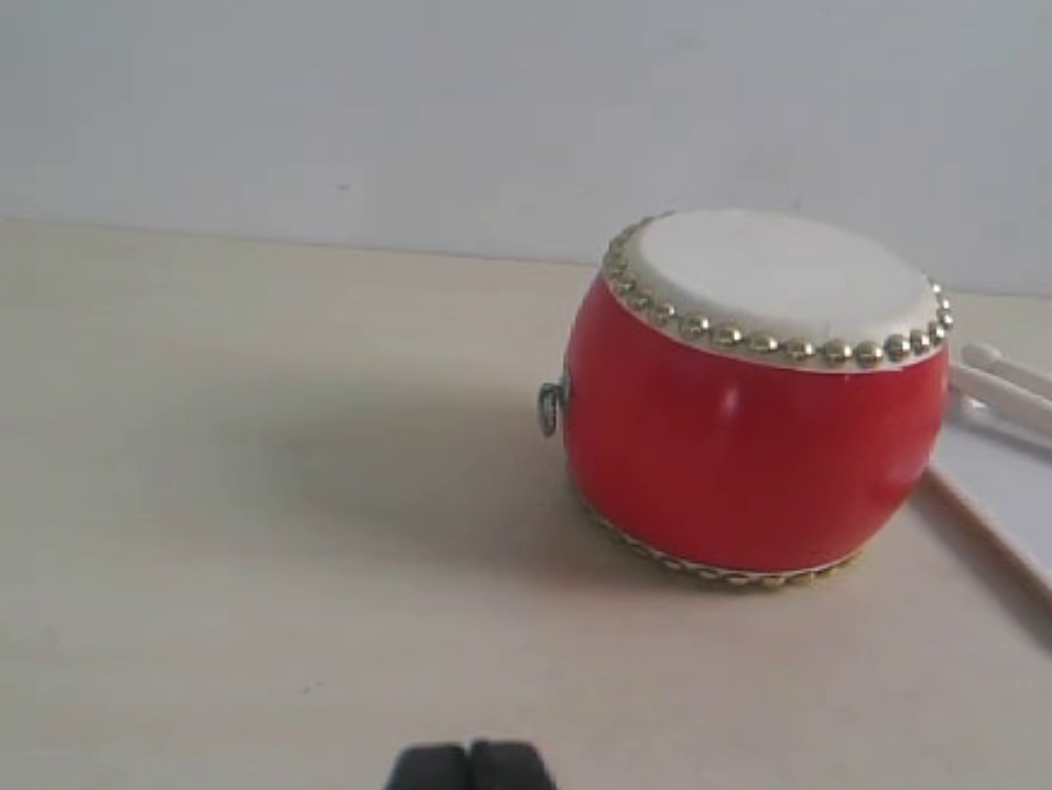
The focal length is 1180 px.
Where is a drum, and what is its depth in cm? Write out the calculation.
Location: (745, 401)
Opposite edges: (579, 314), (921, 475)
Span in pixels = √((921 - 579)² + (475 - 314)²) = 378 px
Physical span ≈ 13.2 cm
Distance = focal length × physical span / span in pixels = 1180 × 13.2 / 378 = 41.2 cm
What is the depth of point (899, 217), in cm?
66.3
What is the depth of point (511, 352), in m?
0.580
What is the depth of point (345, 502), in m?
0.462
